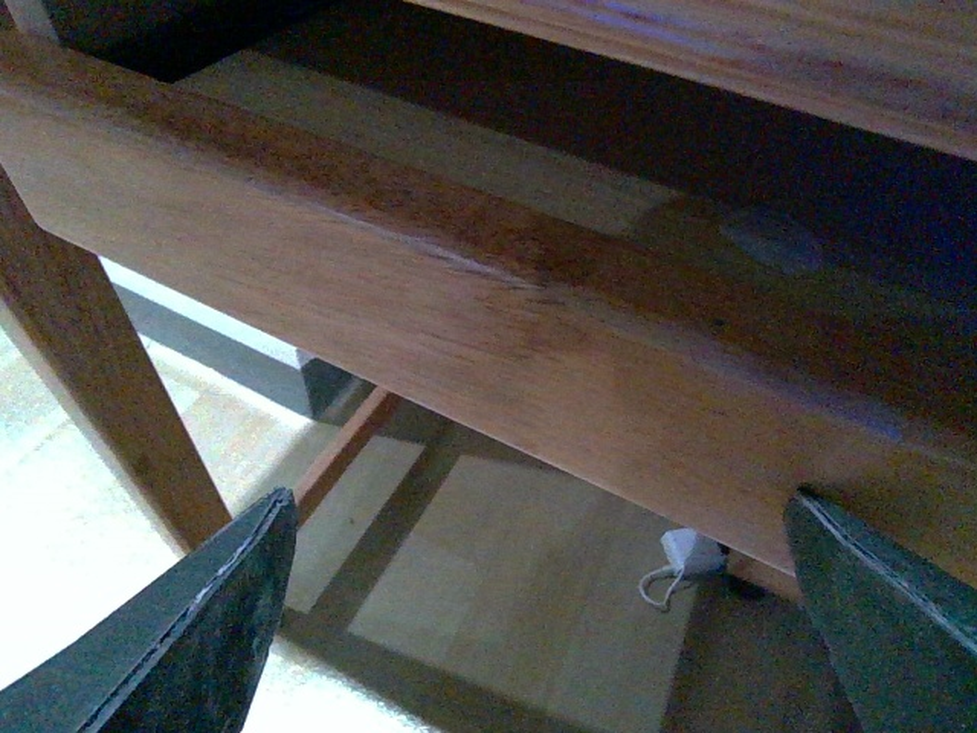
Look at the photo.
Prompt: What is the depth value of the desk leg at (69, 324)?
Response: Estimated at 0.292 m.

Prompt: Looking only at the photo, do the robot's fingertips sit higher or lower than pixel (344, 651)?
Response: The robot's fingertips are higher in the photo.

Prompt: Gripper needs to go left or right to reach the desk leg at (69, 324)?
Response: Confirmed: left.

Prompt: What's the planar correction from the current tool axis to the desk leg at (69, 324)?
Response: The gripper should go 0.212 m to the left and 0.056 m down.

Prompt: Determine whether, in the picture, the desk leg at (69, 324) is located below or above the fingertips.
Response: The desk leg at (69, 324) appears above the fingertips in the picture.

